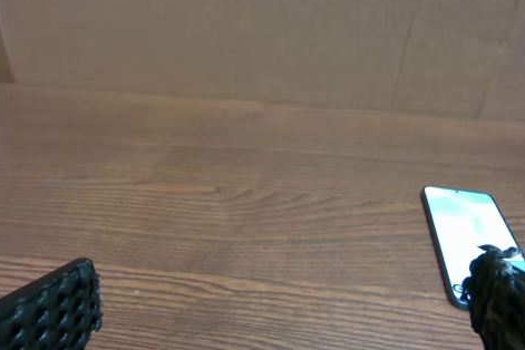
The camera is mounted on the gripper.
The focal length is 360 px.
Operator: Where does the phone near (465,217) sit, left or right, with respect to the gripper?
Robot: The phone? right.
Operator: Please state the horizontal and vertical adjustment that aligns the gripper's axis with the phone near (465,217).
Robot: You'd move 19.6 cm right and 15.2 cm down.
